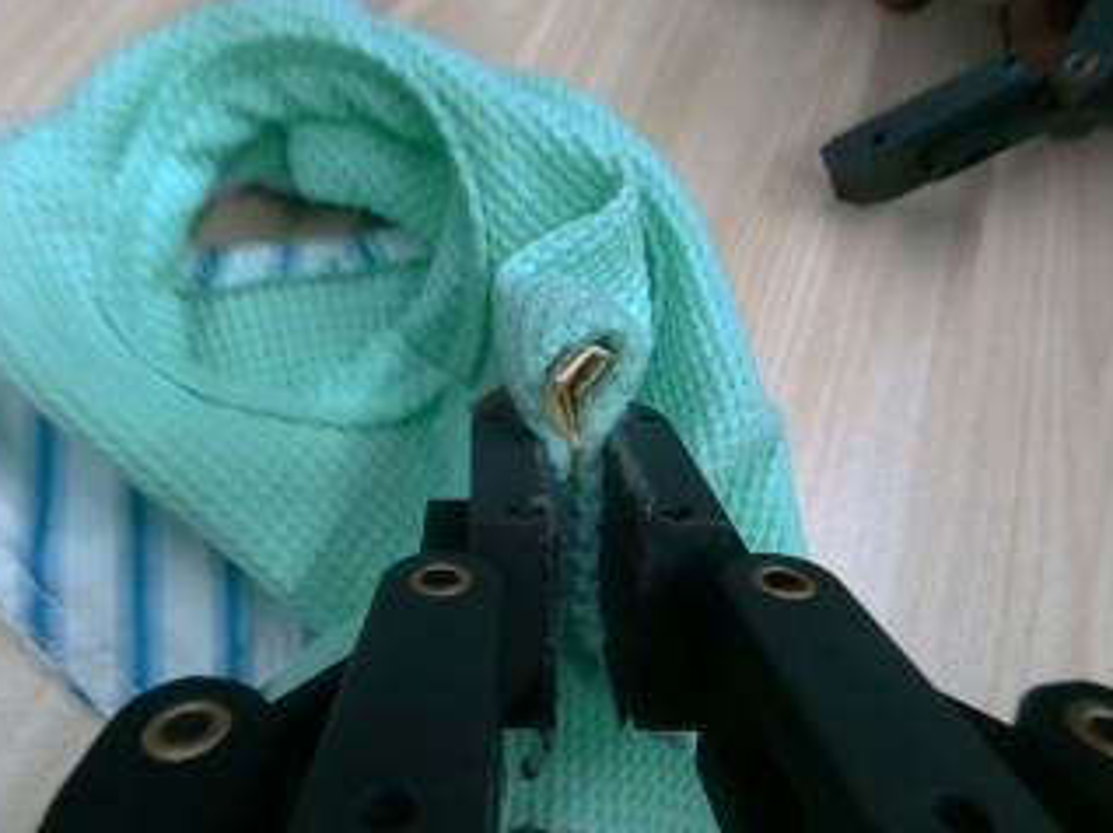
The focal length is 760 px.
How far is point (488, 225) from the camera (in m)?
0.108
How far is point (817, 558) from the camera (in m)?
0.145
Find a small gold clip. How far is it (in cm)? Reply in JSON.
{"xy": [582, 365], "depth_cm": 9.7}
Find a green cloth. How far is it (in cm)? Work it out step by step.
Position in the image: (271, 397)
Edge pixels: (256, 576), (635, 136)
Span in the image = √((635 - 256)² + (576 - 136)²) = 581 px
Actual span ≈ 8.2 cm
Distance from the camera = focal length × actual span / span in the image = 760 × 8.2 / 581 = 10.7 cm
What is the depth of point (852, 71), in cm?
21.7
